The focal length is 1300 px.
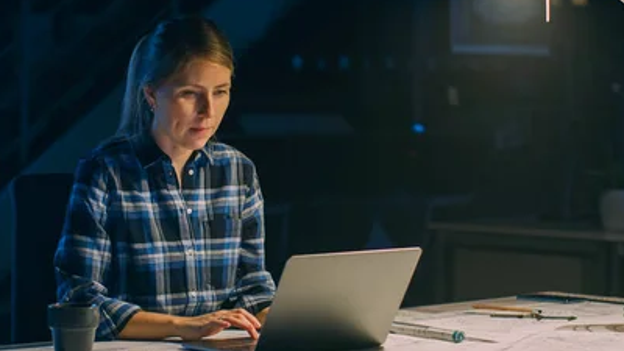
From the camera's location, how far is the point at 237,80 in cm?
645

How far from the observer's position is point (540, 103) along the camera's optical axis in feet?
24.1

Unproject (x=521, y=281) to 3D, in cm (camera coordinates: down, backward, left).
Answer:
(37, -451, -73)

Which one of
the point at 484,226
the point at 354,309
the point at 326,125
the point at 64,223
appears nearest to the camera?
the point at 354,309

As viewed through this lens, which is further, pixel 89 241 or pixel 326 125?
pixel 326 125

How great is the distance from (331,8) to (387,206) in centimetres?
180

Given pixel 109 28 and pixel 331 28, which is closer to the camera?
pixel 109 28

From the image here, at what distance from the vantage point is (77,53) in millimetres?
5585

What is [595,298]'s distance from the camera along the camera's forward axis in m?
2.93

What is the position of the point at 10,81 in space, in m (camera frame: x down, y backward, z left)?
(-0.43, -5.99, 1.38)

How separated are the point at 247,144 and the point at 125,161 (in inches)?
142

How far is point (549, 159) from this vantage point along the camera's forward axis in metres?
6.11

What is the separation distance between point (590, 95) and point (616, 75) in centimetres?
51

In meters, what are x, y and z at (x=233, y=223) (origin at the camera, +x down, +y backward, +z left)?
(0.10, -2.65, 0.16)

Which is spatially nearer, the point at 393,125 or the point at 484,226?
the point at 484,226

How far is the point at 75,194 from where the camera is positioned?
2466 millimetres

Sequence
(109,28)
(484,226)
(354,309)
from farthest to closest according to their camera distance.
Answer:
1. (109,28)
2. (484,226)
3. (354,309)

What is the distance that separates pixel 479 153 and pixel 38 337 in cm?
475

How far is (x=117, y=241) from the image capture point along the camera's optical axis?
2.50 metres

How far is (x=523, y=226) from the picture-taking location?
14.8 ft

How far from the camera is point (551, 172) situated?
5.48 meters

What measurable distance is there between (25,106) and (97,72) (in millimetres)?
361

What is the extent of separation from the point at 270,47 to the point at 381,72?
64 cm
